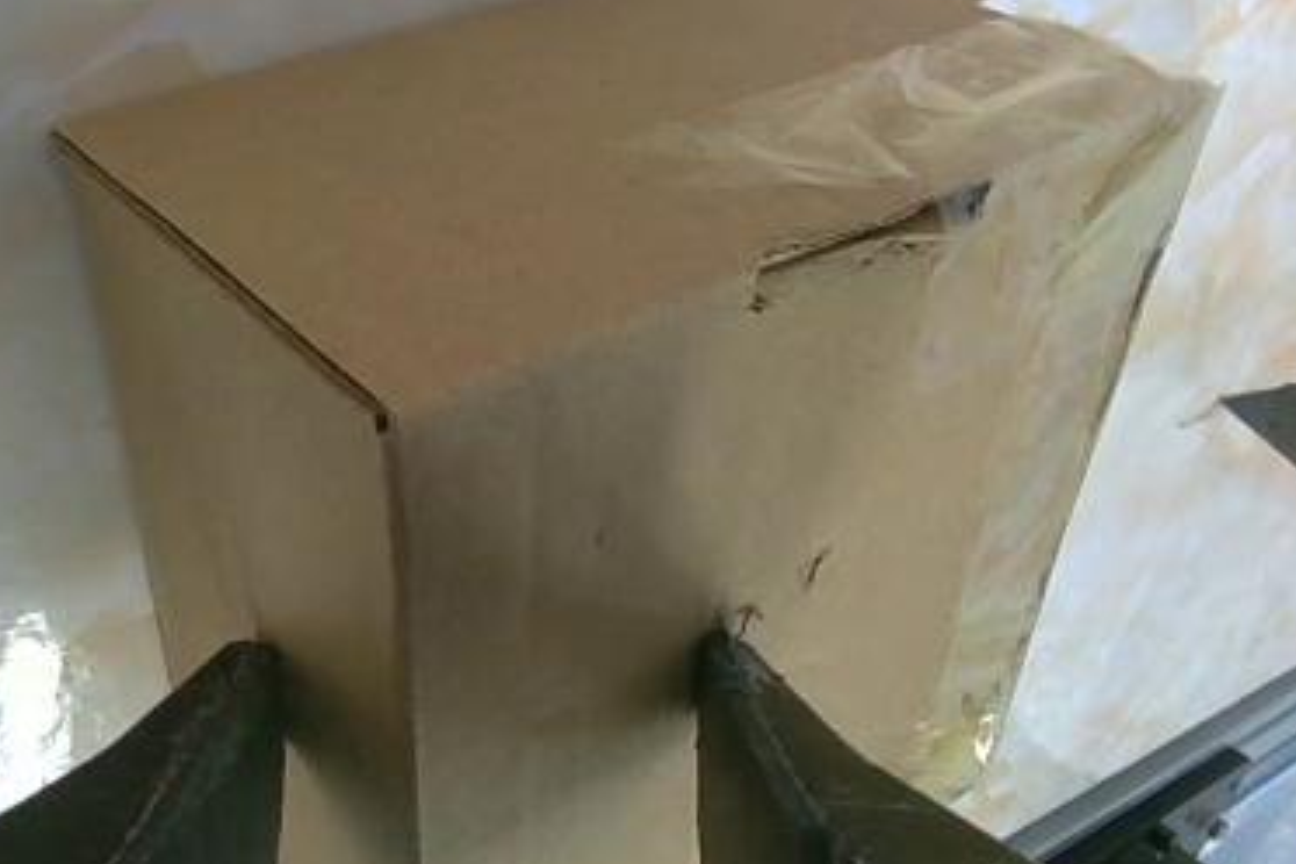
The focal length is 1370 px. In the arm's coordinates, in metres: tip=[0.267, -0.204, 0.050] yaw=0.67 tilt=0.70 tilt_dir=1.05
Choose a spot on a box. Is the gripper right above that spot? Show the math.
Box: at (566, 332)
Spot straight below the gripper: (486, 675)
Gap right in the picture: about -0.007 m (measured parallel to the ground, though from here the point appears right of the landing spot)
Gap up in the picture: about 0.054 m
Picture right, in the arm's axes = (cos(yaw), sin(yaw)) = (cos(0.67), sin(0.67)) = (0.784, 0.621)
Picture up, in the arm's axes = (-sin(yaw), cos(yaw)) = (-0.621, 0.784)
Move = gap right * picture right + gap up * picture up = -0.007 * (0.784, 0.621) + 0.054 * (-0.621, 0.784) = (-0.039, 0.038) m
New position = tip + move = (0.267, -0.204) + (-0.039, 0.038) = (0.228, -0.166) m
Length of the move = sqrt((-0.039)^2 + 0.038^2) = 0.054 m
Lined up (within 0.02 m)? 0.054 >= 0.02, so no
